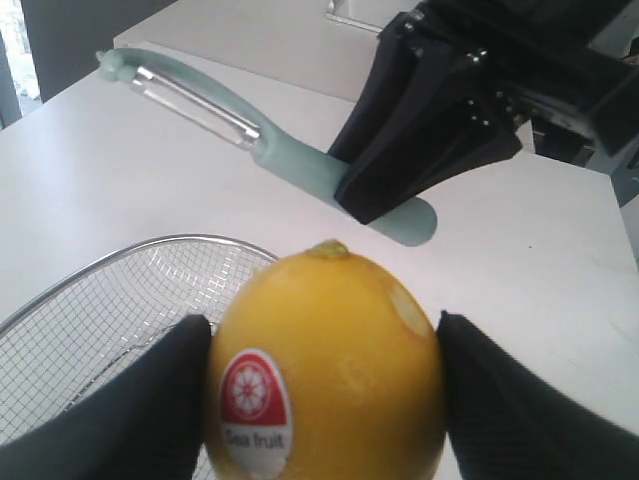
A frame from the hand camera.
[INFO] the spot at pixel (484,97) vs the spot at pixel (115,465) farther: The spot at pixel (484,97).
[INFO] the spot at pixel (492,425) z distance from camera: 3 inches.
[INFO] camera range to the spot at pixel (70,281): 14 inches.
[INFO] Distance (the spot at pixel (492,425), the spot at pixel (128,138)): 24 inches.
